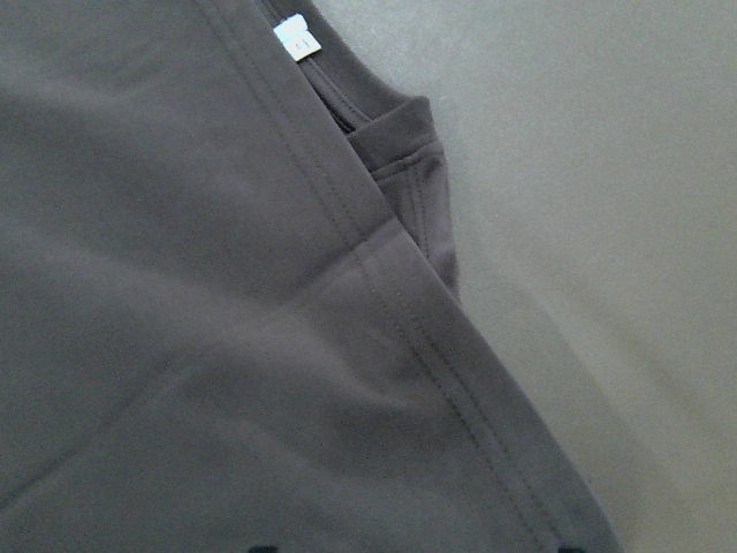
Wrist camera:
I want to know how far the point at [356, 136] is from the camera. Close to 20.1 cm.
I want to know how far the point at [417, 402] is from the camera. Close to 17.6 cm.
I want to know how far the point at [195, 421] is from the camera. Close to 19.1 cm.
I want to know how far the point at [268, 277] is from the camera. Close to 19.7 cm.
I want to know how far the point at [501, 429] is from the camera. Close to 16.7 cm.
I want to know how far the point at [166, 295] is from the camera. Close to 20.1 cm.
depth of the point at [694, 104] 18.6 cm.
